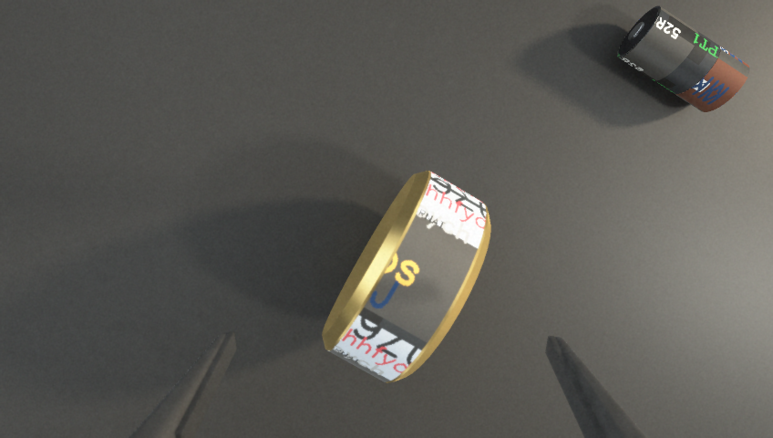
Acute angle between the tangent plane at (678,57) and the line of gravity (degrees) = 64
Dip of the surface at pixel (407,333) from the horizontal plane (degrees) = 16
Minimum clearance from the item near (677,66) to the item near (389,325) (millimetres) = 100
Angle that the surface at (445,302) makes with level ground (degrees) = 8
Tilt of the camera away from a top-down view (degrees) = 6
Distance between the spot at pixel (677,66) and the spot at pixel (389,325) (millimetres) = 175
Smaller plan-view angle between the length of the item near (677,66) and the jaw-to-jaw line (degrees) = 30
